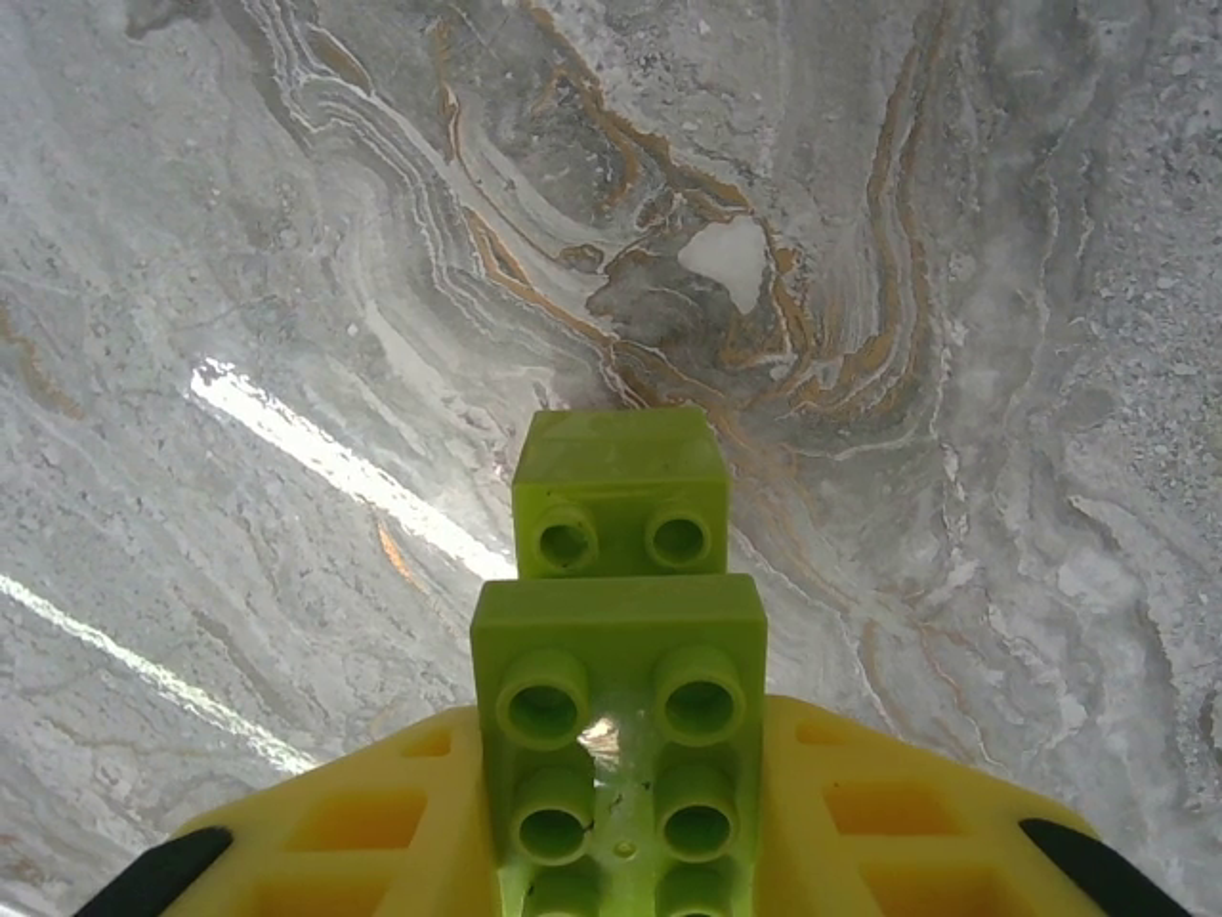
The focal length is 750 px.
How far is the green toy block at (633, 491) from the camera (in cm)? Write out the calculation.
True span: about 3.0 cm
Opposite edges: (512, 495), (728, 489)
Span in pixels = sqrt((728 - 512)^2 + (495 - 489)^2) = 216 px
Depth = focal length * true span / span in pixels = 750 * 3.0 / 216 = 10.4 cm
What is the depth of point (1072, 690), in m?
0.211
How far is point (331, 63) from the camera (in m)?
0.156
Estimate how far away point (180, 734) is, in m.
0.215
